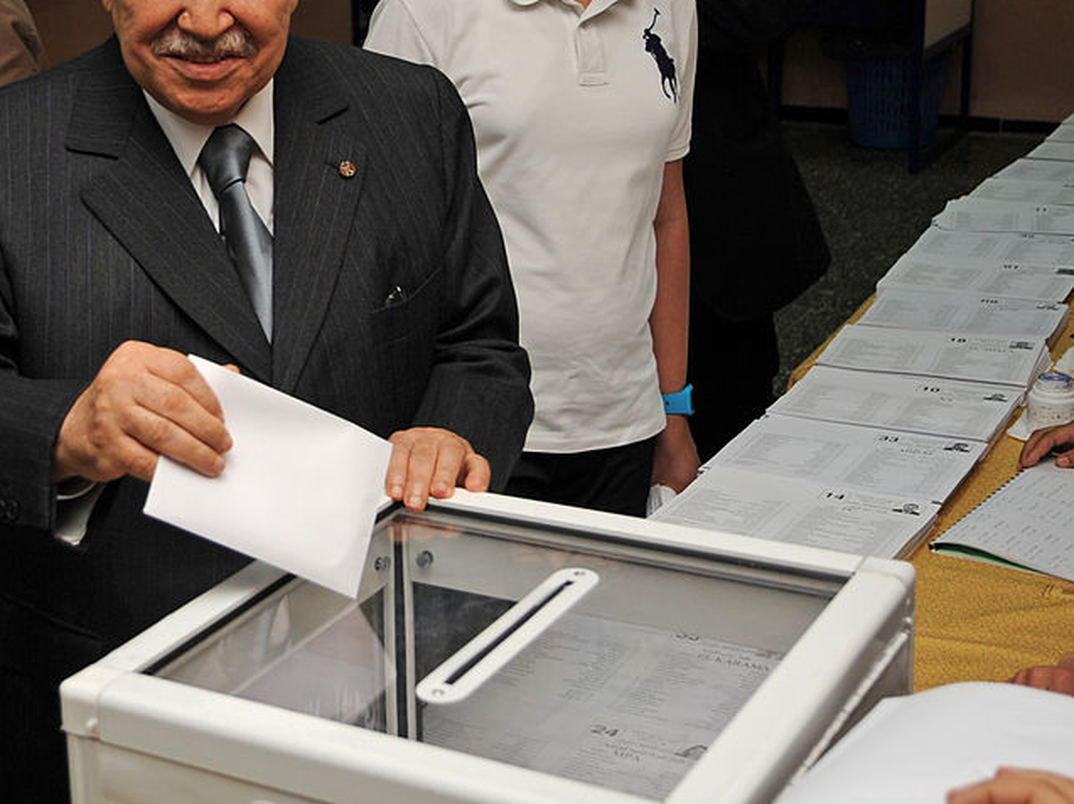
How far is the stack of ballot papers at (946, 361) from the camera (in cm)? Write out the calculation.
Endpoints: (828, 346), (1042, 365)
Physical span ≈ 32.4 cm
Span in the image = √((1042 − 828)² + (365 − 346)²) = 215 px
Focal length ≈ 1710 px
Distance from the camera = focal length × physical span ÷ span in the image = 1710 × 32.4 ÷ 215 = 257.7 cm
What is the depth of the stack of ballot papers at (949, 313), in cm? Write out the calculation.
Endpoints: (869, 305), (1063, 324)
Physical span ≈ 31.4 cm
Span in the image = √((1063 − 869)² + (324 − 305)²) = 195 px
Distance from the camera = focal length × physical span ÷ span in the image = 1710 × 31.4 ÷ 195 = 275.4 cm
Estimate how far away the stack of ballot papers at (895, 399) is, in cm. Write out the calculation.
Endpoints: (789, 390), (1011, 415)
Physical span ≈ 31.5 cm
Span in the image = √((1011 − 789)² + (415 − 390)²) = 223 px
Distance from the camera = focal length × physical span ÷ span in the image = 1710 × 31.5 ÷ 223 = 241.5 cm
